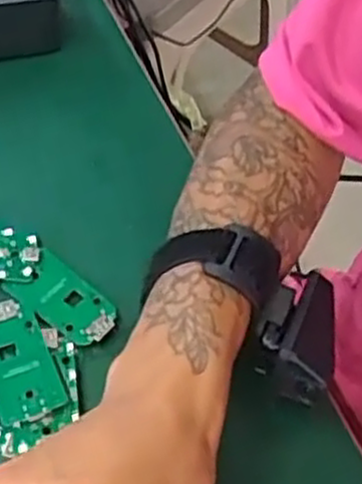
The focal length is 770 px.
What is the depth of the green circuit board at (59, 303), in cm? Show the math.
Opposite edges: (2, 283), (115, 325)
True size ≈ 6.3 cm
Apparent size = sqrt((115 - 2)^2 + (325 - 283)^2) = 121 px
Distance = focal length * true size / apparent size = 770 * 6.3 / 121 = 40.1 cm
